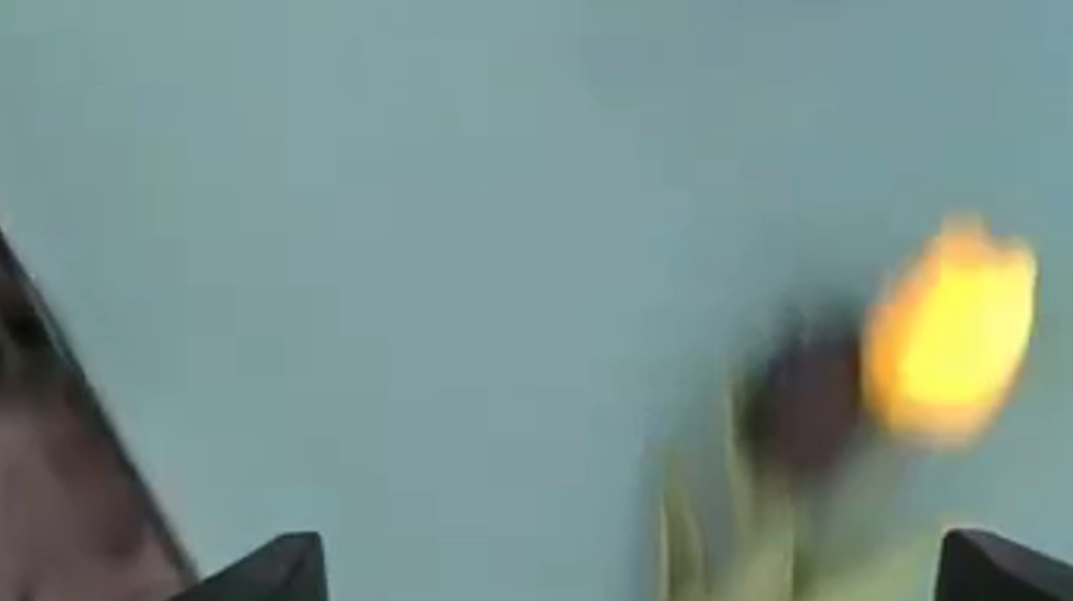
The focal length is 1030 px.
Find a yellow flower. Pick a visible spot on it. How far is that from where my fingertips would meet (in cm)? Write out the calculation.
Where the fingertips would meet: pixel (658, 572), depth ≈ 10.9 cm
Yellow flower: pixel (948, 331), depth ≈ 25.9 cm
Ahead = object depth - fingertip depth = 25.9 - 10.9 = 15.0 cm
Right of the fingertips ≈ 8.8 cm
Down from the fingertips ≈ -3.5 cm
Total distance = √(ahead² + right² + down²) = √(15.0² + 8.8² + (-3.5)²) = 17.7 cm
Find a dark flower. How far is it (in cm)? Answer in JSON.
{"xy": [807, 394], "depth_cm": 29.1}
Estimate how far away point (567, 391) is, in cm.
33.7
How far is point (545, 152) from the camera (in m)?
0.327
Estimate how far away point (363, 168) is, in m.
0.364
